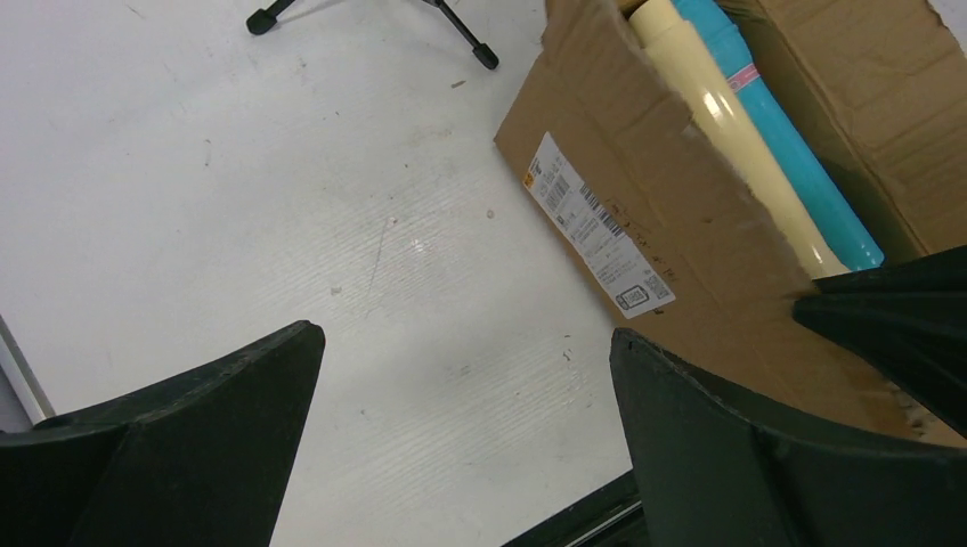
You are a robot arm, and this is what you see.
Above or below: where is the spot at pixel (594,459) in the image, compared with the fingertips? below
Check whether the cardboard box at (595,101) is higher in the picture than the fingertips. yes
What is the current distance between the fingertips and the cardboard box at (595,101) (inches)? 6.0
